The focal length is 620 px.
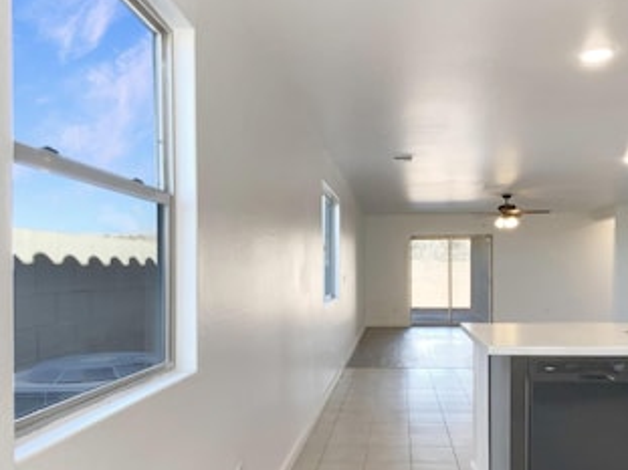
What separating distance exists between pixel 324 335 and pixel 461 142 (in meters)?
2.15

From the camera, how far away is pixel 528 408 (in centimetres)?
273

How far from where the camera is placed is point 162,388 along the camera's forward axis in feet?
6.03

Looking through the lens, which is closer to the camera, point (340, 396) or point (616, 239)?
point (340, 396)

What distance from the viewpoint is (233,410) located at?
2552mm

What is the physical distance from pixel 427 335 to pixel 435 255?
2391 millimetres

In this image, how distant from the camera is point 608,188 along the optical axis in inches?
331

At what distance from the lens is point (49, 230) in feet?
4.85

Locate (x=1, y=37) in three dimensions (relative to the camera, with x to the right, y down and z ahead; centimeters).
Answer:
(-54, -34, 116)

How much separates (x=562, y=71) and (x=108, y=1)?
2597 millimetres

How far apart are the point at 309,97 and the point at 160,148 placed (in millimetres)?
2135

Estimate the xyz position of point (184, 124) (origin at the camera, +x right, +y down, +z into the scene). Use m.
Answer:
(-0.42, -0.37, 2.15)

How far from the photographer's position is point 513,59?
10.7 feet

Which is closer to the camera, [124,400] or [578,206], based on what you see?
[124,400]

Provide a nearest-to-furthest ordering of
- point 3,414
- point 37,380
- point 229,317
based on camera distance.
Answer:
point 3,414
point 37,380
point 229,317

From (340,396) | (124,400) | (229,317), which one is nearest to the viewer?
(124,400)

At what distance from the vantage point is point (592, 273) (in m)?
11.5

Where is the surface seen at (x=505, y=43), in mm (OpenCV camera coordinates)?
(958, -940, 3039)

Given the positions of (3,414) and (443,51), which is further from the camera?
(443,51)

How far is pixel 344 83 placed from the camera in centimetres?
380

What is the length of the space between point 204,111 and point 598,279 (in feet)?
36.3

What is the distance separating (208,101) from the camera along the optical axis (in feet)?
7.61

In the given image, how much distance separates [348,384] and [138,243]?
4874 mm
